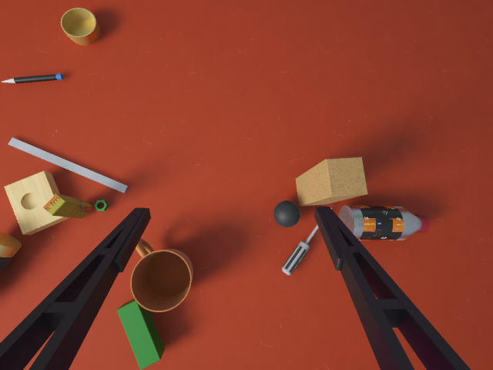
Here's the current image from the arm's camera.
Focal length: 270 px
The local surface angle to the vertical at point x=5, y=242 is 1 deg.
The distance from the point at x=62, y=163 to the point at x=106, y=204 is 10 centimeters.
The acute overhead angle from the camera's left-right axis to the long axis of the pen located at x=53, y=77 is 10 deg.
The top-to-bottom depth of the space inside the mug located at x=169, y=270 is 6 centimeters.
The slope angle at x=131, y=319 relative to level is 0 deg.
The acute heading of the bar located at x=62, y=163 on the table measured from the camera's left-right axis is 22 deg.
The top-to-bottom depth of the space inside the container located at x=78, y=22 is 2 centimeters.
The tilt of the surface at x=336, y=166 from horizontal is 0 deg.
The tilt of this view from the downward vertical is 12 deg.
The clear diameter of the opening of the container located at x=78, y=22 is 5 centimeters.
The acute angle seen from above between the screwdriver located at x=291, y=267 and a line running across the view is 52 deg.
